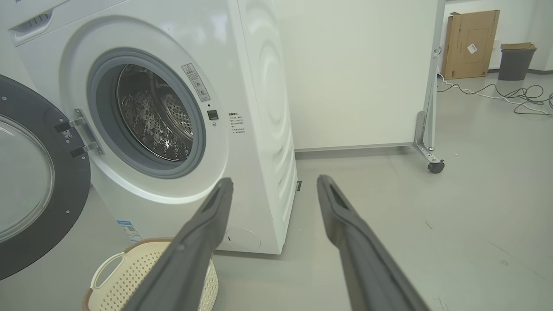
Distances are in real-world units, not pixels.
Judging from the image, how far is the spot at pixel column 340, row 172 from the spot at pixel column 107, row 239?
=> approx 106.8 cm
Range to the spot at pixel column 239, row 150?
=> About 49.7 cm from the camera.
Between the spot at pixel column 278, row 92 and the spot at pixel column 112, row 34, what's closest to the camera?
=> That would be the spot at pixel column 112, row 34.
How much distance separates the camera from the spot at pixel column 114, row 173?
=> It's 64.4 cm away.
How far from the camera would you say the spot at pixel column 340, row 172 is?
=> Maybe 105.3 cm.
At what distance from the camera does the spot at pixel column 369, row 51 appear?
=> 92.3 cm from the camera.
